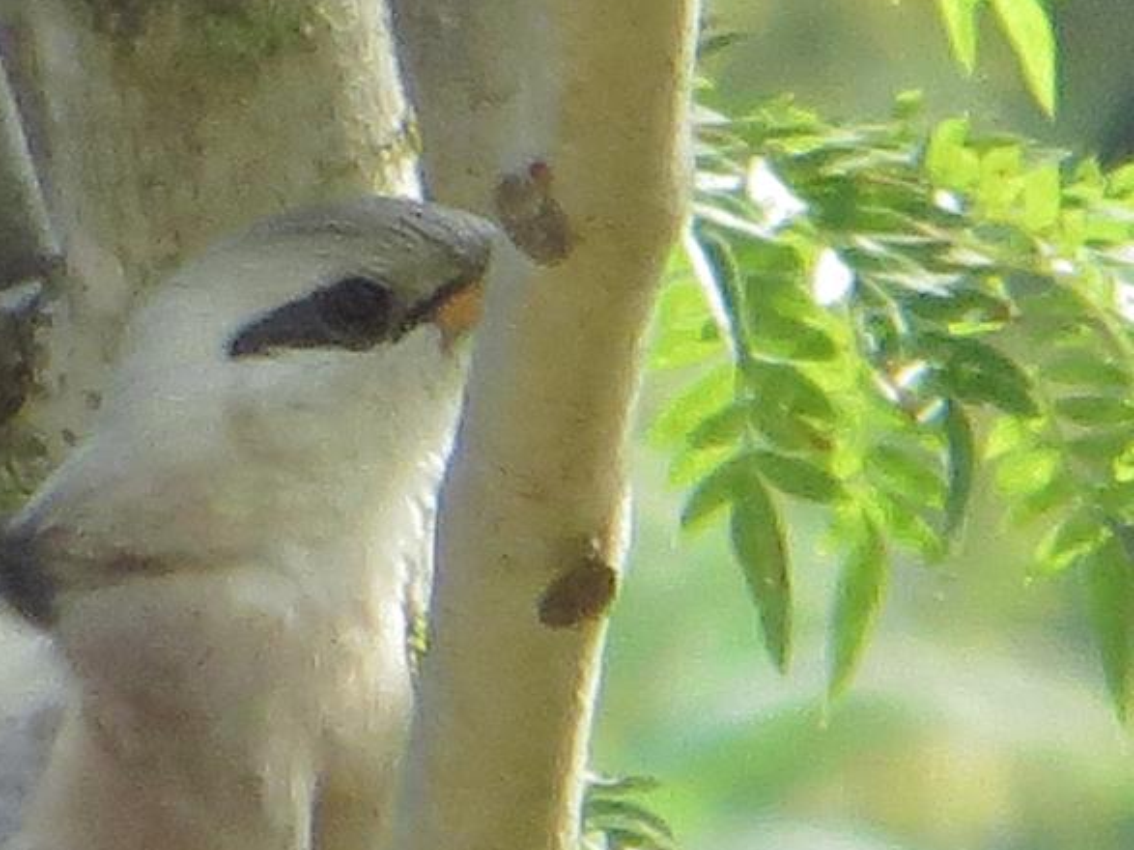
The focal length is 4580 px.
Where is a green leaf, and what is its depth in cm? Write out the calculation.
Position in the image: (764, 565)
Edge pixels: (746, 480), (783, 669)
Size in the image = √((783 - 746)² + (669 - 480)²) = 193 px
Physical size ≈ 2.1 cm
Distance = focal length × physical size / size in the image = 4580 × 2.1 / 193 = 49.8 cm
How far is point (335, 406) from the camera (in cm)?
52.0
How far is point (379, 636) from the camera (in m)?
0.513
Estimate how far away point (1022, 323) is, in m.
0.517
